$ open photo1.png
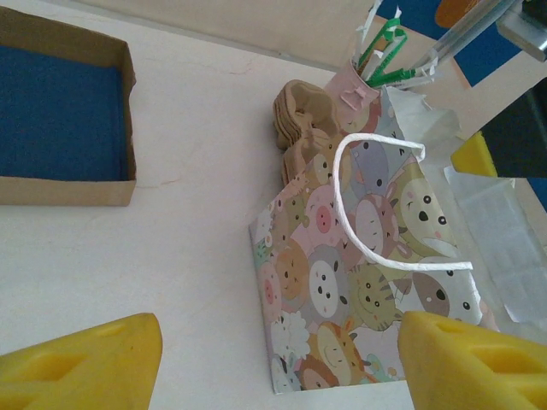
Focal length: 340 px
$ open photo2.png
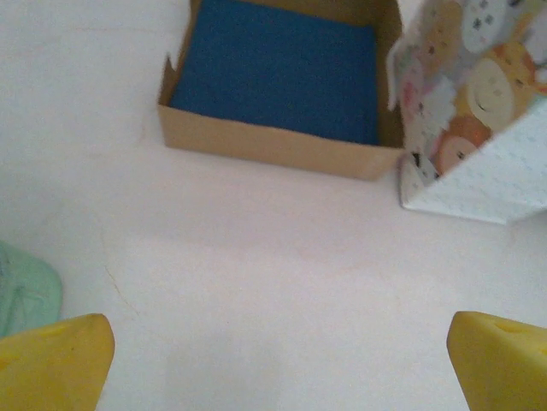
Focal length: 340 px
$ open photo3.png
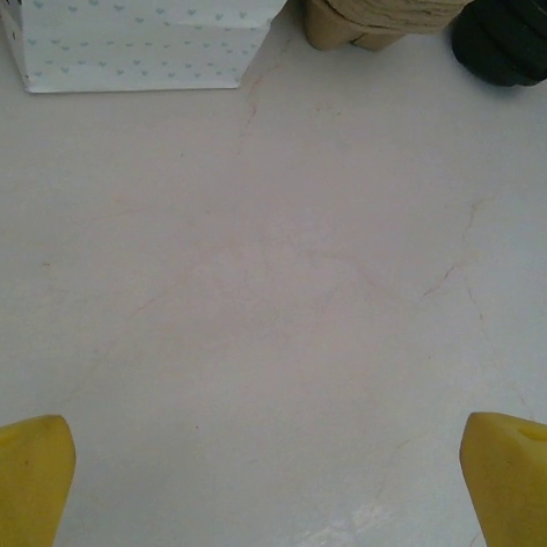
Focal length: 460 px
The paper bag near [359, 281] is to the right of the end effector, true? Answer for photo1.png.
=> yes
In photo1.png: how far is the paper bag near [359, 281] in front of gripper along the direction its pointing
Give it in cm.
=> That'd be 14.6 cm.
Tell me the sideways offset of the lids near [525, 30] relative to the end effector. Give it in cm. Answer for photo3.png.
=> Something like 17.4 cm to the right.
